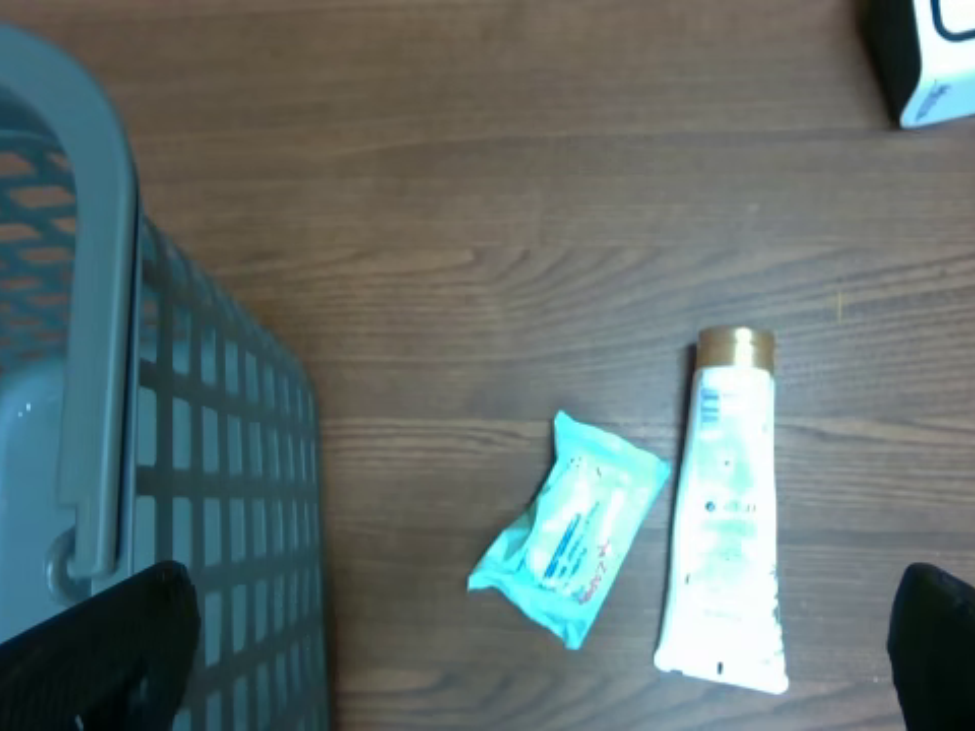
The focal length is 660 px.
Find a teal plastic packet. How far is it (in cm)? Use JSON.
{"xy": [551, 561], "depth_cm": 39.8}
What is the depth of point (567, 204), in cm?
47.8
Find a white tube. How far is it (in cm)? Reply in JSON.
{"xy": [722, 630], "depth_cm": 38.4}
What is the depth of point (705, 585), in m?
0.39
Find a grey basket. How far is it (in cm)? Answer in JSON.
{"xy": [98, 417], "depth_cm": 17.1}
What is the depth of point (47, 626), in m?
0.07
